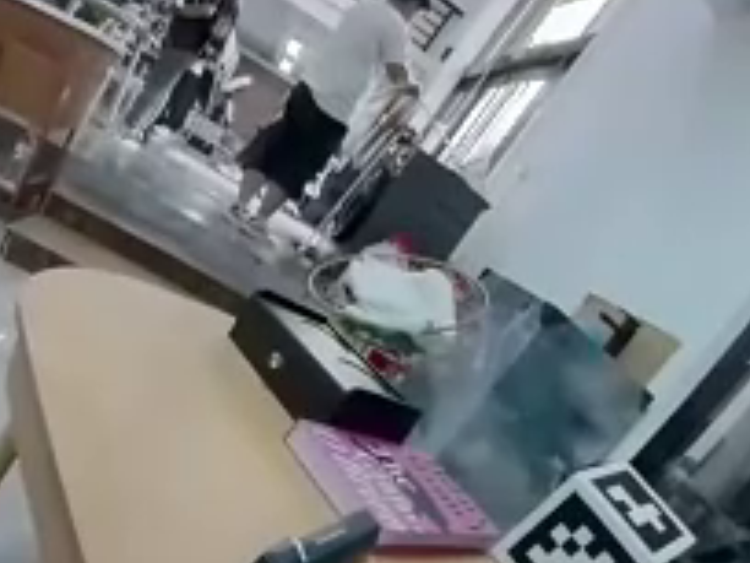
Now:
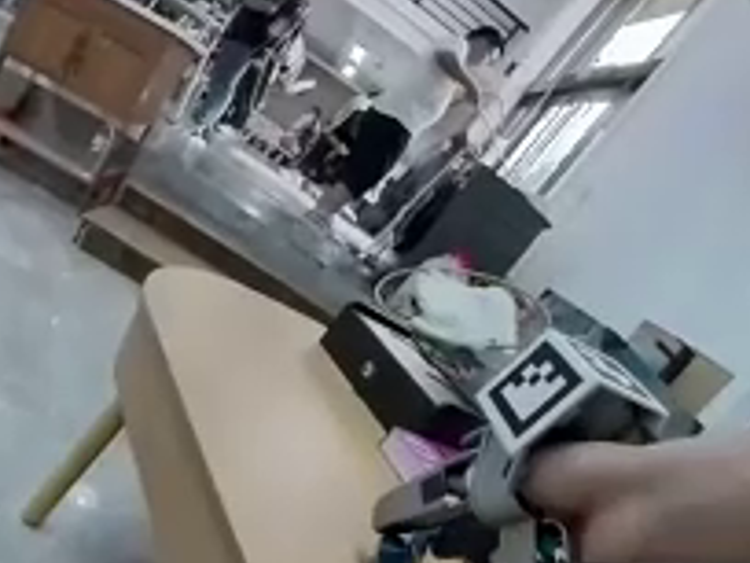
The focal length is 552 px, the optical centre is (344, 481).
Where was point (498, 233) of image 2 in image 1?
[437, 217]
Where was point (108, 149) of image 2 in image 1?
[30, 156]
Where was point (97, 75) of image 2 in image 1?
[15, 82]
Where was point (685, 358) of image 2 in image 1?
[631, 328]
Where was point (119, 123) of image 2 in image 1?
[40, 129]
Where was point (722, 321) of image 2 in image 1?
[665, 287]
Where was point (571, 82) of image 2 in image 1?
[507, 63]
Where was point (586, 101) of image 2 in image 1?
[522, 80]
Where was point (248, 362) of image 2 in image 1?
[141, 363]
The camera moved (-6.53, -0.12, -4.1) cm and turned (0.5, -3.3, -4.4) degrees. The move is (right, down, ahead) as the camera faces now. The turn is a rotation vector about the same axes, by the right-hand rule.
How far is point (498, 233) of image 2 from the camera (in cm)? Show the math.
In image 1: (437, 217)
Lens distortion: too large to triangulate
Depth: about 263.8 cm
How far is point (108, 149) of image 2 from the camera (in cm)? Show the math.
In image 1: (30, 156)
Lens distortion: too large to triangulate
Depth: about 182.4 cm
